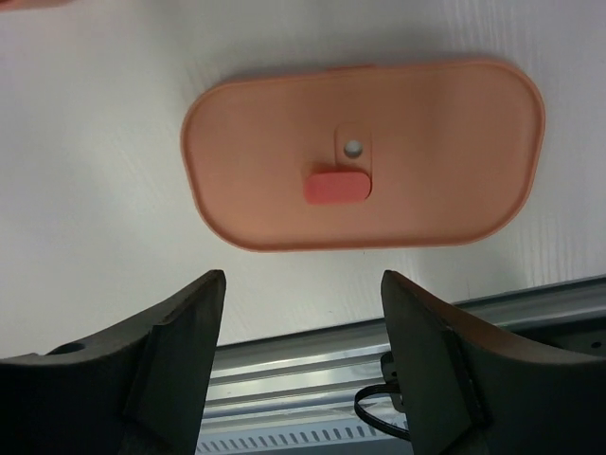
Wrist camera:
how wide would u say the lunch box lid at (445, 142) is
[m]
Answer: To fit around the lunch box lid at (445, 142), the fingers should spread 0.105 m.
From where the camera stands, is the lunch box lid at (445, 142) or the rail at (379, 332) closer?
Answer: In this photo, of the lunch box lid at (445, 142) and the rail at (379, 332), the one closer to the camera is the lunch box lid.
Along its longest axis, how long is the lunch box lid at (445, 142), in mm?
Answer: The true length of the lunch box lid at (445, 142), not its pixel size, is 191 mm.
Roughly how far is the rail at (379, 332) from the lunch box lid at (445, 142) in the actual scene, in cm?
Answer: The 3D distance between the rail at (379, 332) and the lunch box lid at (445, 142) comes to 15.0 cm.
